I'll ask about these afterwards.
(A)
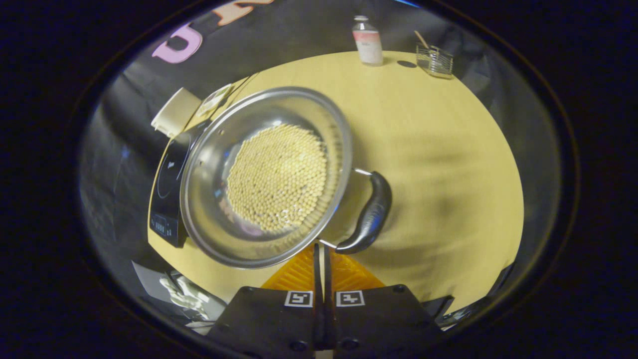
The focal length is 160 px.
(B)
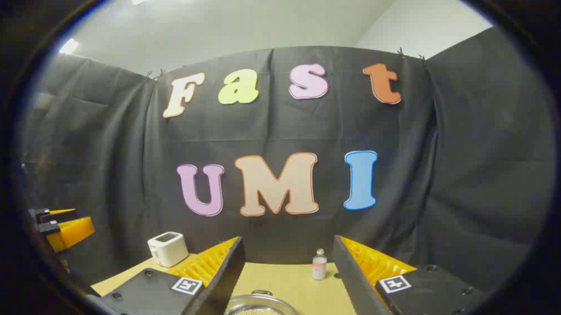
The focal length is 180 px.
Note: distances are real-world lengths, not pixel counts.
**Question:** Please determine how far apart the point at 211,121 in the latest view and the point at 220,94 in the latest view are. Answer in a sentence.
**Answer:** The estimated distance from the point at 220,94 in the latest view to the point at 211,121 in the latest view is 7.1 inches.

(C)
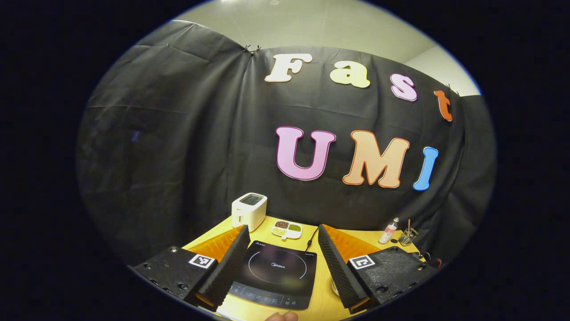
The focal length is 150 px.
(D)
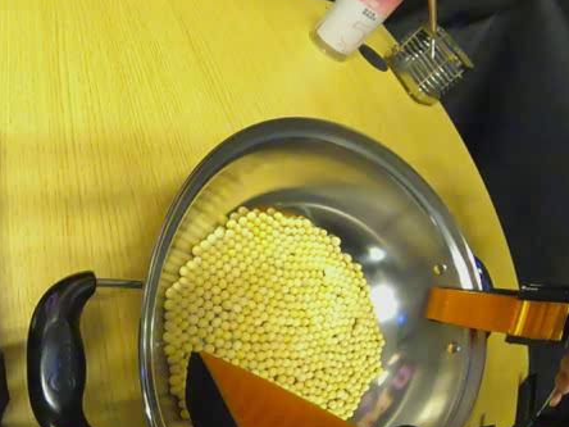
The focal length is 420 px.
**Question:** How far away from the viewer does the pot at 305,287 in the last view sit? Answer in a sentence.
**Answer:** The pot at 305,287 in the last view is at a depth of 10.5 inches.

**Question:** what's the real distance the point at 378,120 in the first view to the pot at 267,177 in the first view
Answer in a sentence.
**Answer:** From the point at 378,120 in the first view to the pot at 267,177 in the first view it is 8.0 inches.

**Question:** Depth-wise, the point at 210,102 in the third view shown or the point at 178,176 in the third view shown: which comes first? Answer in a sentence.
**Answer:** Depth-wise, of the point at 210,102 in the third view shown and the point at 178,176 in the third view shown, the nearer is the point at 178,176 in the third view shown.

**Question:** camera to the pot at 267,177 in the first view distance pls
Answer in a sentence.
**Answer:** As far as I can tell, the pot at 267,177 in the first view is 9.2 inches from the camera.

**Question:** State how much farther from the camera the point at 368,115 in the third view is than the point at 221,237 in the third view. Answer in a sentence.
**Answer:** Subtracting the depth of the point at 221,237 in the third view from that of the point at 368,115 in the third view gives 19.3 inches.

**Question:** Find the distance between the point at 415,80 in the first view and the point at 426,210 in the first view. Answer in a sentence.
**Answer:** The 3D distance between the point at 415,80 in the first view and the point at 426,210 in the first view comes to 13.0 inches.

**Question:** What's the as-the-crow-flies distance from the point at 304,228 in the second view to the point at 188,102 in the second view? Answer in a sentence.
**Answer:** The straight-line distance between the point at 304,228 in the second view and the point at 188,102 in the second view is 38.1 inches.

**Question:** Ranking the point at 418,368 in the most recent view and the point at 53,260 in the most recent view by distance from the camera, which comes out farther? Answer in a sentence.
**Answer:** Measured from the camera, the farther of the point at 418,368 in the most recent view and the point at 53,260 in the most recent view is the point at 418,368 in the most recent view.

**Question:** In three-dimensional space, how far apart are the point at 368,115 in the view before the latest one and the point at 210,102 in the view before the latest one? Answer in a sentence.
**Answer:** From the point at 368,115 in the view before the latest one to the point at 210,102 in the view before the latest one it is 33.6 inches.

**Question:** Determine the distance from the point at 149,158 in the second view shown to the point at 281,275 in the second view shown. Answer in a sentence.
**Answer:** The actual distance between the point at 149,158 in the second view shown and the point at 281,275 in the second view shown is close to 40.2 inches.

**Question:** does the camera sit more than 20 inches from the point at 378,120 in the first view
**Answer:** nope

